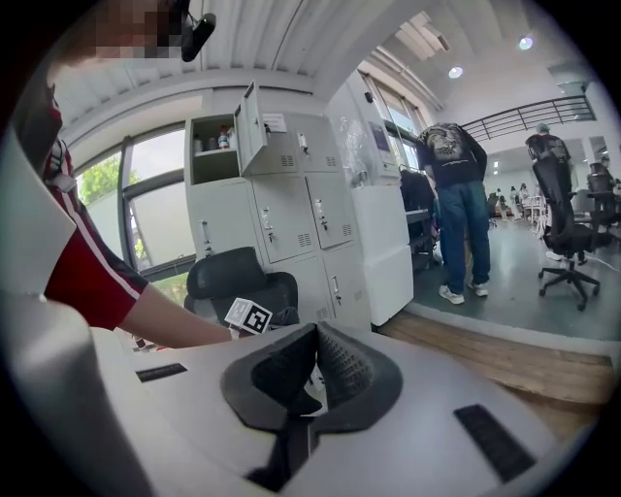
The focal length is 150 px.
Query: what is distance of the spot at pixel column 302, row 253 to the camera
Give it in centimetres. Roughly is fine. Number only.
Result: 78
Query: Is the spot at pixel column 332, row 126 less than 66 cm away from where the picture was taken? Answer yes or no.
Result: no
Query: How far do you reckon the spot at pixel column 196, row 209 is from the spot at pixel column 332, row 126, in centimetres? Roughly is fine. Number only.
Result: 106
